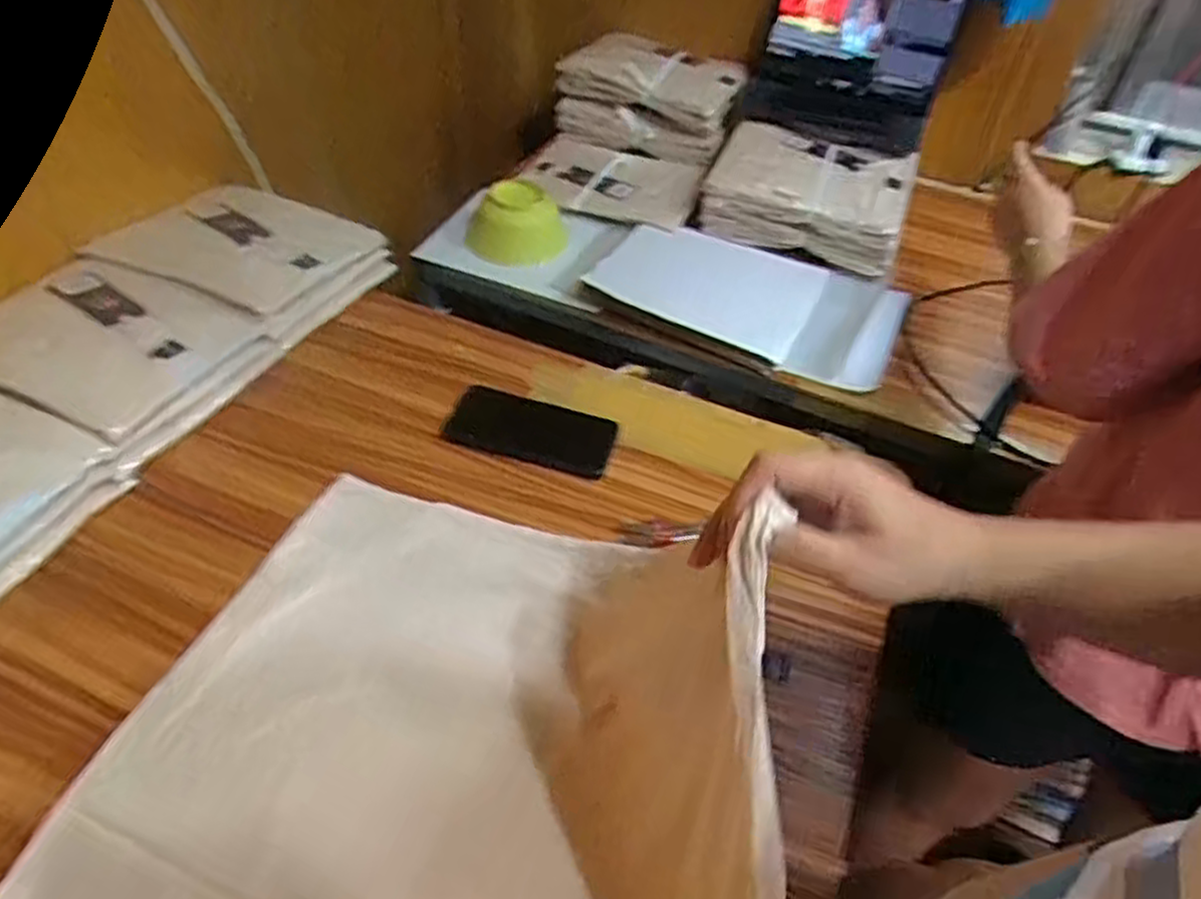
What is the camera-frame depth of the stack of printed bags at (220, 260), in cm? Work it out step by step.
Edge pixels: (80, 250), (396, 268)
True size across the line of sight ≈ 36.3 cm
Size in the image = √((396 − 80)² + (268 − 250)²) = 317 px
Focal length ≈ 780 px
Depth = focal length × true size ÷ size in the image = 780 × 36.3 ÷ 317 = 89.3 cm
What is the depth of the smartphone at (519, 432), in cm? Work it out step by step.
Edge pixels: (451, 410), (611, 453)
True size across the line of sight ≈ 16.8 cm
Size in the image = √((611 − 451)² + (453 − 410)²) = 166 px
Depth = focal length × true size ÷ size in the image = 780 × 16.8 ÷ 166 = 78.9 cm
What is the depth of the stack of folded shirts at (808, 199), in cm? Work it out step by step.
Edge pixels: (708, 171), (904, 222)
True size across the line of sight ≈ 28.4 cm
Size in the image = √((904 − 708)² + (222 − 171)²) = 203 px
Depth = focal length × true size ÷ size in the image = 780 × 28.4 ÷ 203 = 109.1 cm
